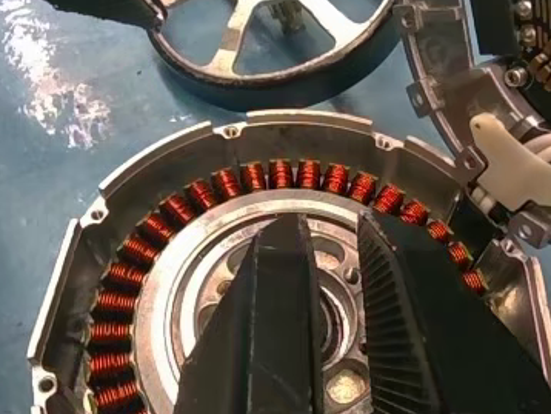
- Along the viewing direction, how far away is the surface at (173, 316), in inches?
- ~4.7 inches
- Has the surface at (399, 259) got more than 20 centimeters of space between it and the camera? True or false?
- False
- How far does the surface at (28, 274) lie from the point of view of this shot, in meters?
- ~0.153 meters
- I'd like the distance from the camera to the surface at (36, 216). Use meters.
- ~0.162 meters
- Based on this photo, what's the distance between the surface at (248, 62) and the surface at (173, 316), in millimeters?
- ~101 millimeters
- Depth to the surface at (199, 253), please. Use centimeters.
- ~12.4 centimeters
